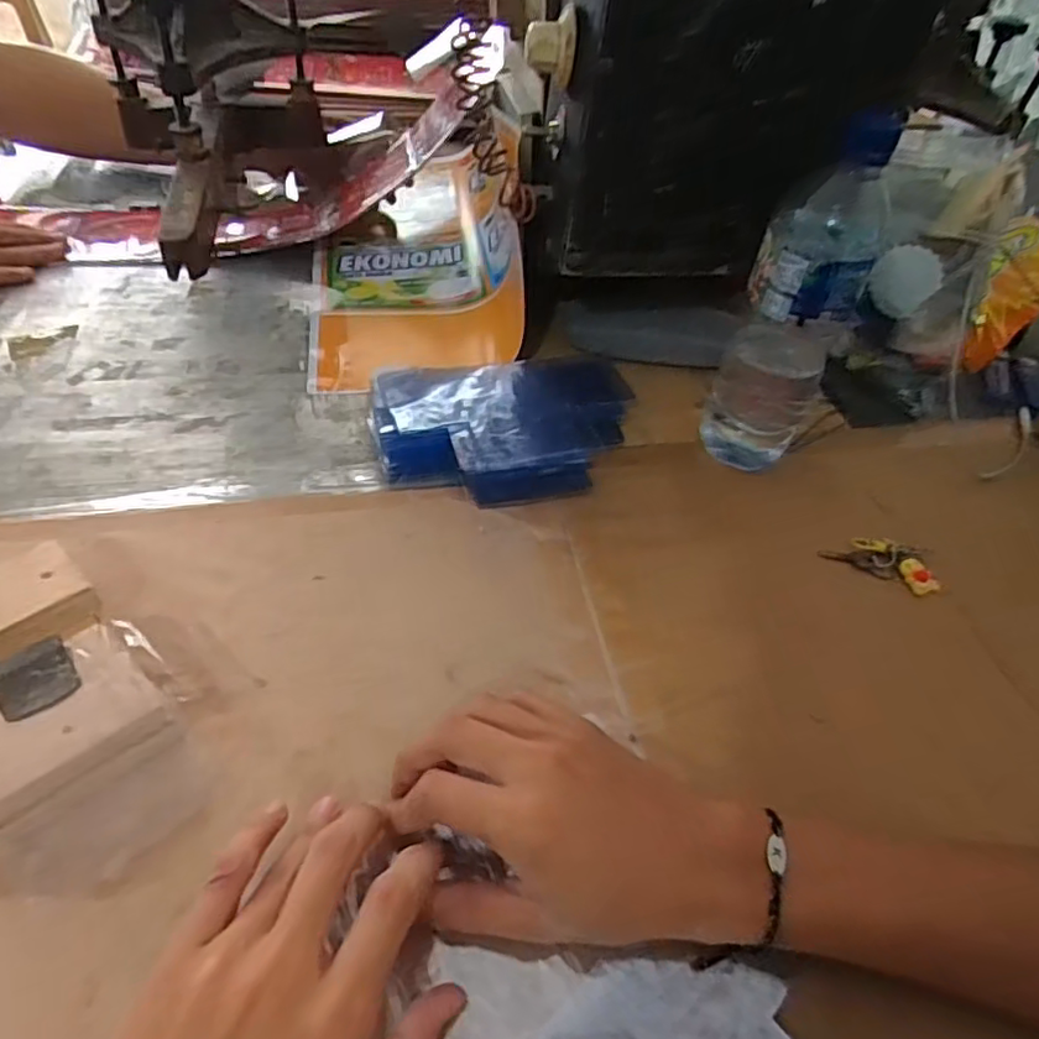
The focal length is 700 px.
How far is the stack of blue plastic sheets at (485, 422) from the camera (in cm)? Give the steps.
Edge pixels: (370, 430), (627, 410)
True size ≈ 17.7 cm
Size in the image = √((627 - 370)² + (430 - 410)²) = 258 px
Depth = focal length · true size / size in the image = 700 · 17.7 / 258 = 48.0 cm
